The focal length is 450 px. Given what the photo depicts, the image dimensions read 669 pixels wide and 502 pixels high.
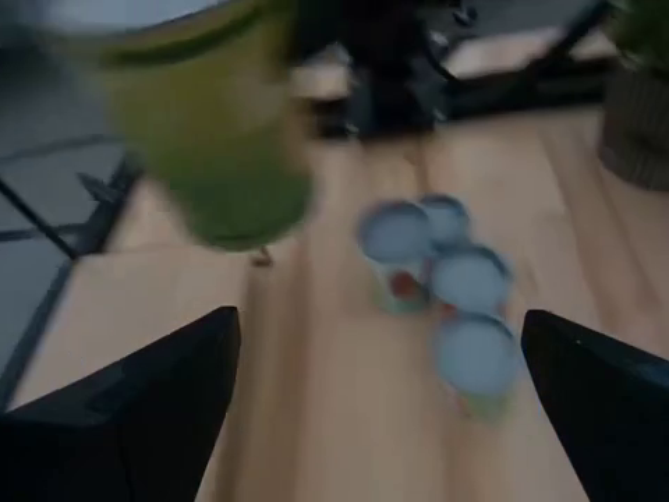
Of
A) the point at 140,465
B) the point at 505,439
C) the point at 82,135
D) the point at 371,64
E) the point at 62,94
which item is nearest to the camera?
the point at 140,465

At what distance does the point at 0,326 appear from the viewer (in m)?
1.751

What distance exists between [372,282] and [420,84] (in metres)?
0.272

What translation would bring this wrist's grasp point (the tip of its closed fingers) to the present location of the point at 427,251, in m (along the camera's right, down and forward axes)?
(0.059, -0.020, 0.244)

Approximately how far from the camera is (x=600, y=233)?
418 millimetres

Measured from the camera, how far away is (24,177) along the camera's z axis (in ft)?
7.803

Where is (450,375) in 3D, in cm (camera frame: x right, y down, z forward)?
(8.0, 8.6, 30.7)

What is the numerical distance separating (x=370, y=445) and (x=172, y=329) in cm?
19.9

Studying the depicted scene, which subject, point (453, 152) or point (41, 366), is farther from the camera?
point (453, 152)

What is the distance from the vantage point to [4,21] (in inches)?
138.18

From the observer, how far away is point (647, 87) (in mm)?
369

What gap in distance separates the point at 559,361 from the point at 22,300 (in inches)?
85.03

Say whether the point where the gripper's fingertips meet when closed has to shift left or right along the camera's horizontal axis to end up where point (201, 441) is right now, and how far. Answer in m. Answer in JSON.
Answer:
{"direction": "left", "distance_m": 0.039}

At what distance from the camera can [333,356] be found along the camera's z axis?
400mm

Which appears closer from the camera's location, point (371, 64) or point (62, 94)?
point (371, 64)

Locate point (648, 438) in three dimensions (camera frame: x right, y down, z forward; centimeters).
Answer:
(4.9, 2.9, 6.8)

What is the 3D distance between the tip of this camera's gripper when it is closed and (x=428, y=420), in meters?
0.270

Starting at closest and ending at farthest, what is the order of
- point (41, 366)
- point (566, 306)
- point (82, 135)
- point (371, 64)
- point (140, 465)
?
point (140, 465), point (566, 306), point (41, 366), point (371, 64), point (82, 135)

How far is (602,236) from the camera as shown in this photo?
0.416 meters

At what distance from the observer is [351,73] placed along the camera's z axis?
0.568 m

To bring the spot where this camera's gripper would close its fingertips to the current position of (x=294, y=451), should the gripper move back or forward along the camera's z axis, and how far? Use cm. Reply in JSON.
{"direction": "forward", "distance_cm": 24.6}

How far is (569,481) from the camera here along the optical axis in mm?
299

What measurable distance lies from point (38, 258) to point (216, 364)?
224.8cm

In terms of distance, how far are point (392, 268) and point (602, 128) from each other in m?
0.296

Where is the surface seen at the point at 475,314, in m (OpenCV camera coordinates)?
(0.105, 0.047, 0.330)

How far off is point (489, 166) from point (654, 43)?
195 millimetres

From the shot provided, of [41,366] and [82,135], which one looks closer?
[41,366]
